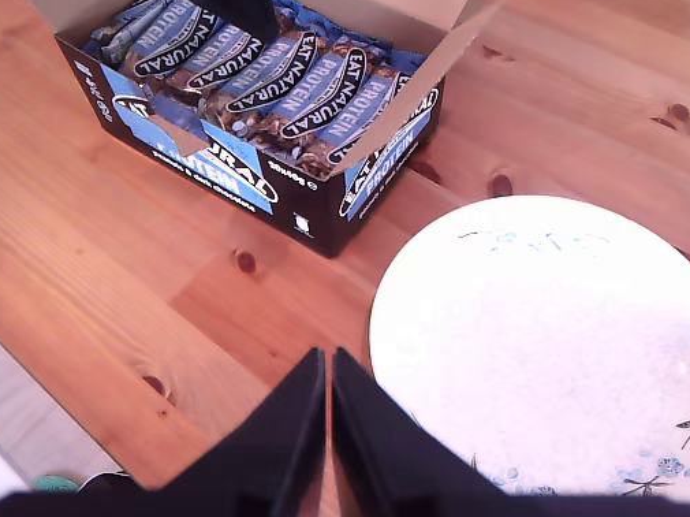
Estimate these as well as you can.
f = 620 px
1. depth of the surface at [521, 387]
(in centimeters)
About 35.8 centimeters.
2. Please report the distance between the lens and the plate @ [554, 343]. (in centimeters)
About 37.0 centimeters.
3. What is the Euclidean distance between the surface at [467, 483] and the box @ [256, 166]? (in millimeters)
About 305 millimeters.
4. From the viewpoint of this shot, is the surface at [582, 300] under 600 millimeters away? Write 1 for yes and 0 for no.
1
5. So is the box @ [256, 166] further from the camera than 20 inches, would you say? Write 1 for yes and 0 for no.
0
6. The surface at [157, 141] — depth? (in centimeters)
About 43.0 centimeters.
